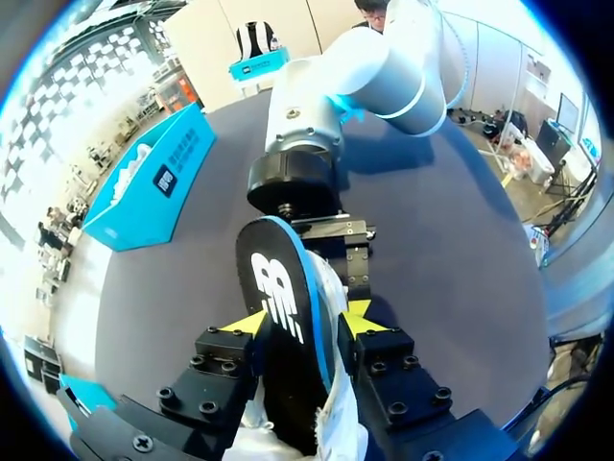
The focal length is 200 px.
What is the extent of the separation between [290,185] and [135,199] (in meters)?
0.313

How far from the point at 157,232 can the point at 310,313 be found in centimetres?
36.7

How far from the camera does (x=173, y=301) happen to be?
27.1cm

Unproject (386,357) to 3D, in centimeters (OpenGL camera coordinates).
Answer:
(3.3, -5.1, -6.8)

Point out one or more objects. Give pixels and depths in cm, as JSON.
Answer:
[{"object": "insole", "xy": [277, 288], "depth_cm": 11.6}]

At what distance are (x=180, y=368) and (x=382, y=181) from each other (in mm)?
419

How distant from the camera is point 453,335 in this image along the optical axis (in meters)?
0.162

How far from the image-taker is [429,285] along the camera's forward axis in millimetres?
200

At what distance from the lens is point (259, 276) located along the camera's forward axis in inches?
5.05

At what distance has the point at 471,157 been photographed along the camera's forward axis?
0.898ft

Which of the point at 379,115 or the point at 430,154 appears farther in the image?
the point at 430,154

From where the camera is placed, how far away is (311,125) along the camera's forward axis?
0.188m

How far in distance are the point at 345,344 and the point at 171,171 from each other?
443 mm

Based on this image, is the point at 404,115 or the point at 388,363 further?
the point at 404,115

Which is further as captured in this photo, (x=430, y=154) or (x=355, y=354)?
(x=430, y=154)

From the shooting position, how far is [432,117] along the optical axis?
0.190 meters

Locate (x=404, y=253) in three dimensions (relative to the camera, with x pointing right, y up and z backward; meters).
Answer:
(0.121, -0.022, -0.228)

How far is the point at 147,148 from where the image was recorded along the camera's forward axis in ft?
1.414
